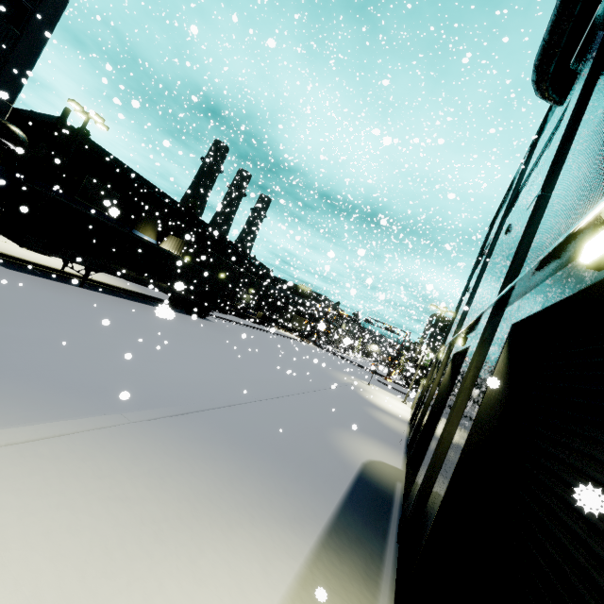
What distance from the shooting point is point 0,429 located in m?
4.06

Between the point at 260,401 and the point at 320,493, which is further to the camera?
the point at 260,401

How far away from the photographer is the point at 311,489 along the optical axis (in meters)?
6.14

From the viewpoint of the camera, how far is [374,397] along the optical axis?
930 inches

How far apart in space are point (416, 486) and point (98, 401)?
678 cm

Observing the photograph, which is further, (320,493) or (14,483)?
(320,493)

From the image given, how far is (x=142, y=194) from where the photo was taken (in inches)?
1403

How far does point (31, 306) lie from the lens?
407 inches

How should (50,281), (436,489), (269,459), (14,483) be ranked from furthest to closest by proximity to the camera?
(50,281), (269,459), (436,489), (14,483)

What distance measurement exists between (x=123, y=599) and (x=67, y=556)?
0.71 meters

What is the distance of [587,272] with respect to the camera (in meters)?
2.87

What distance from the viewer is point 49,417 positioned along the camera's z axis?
17.1 ft

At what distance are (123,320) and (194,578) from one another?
13.0 metres

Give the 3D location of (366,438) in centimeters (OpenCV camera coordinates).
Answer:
(248, 523, 1158)

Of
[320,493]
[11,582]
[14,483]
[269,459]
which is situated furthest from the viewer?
[269,459]

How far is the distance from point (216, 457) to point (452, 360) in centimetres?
996

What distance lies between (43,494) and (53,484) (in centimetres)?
17

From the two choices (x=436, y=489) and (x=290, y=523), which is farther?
(x=436, y=489)

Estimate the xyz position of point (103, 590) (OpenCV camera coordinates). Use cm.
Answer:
(-183, 266, 279)

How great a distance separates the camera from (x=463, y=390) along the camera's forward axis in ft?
18.9

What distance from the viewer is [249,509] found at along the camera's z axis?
473 centimetres

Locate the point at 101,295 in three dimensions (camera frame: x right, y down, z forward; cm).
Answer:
(-1141, -35, 1719)

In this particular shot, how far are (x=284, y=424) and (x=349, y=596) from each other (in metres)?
5.33
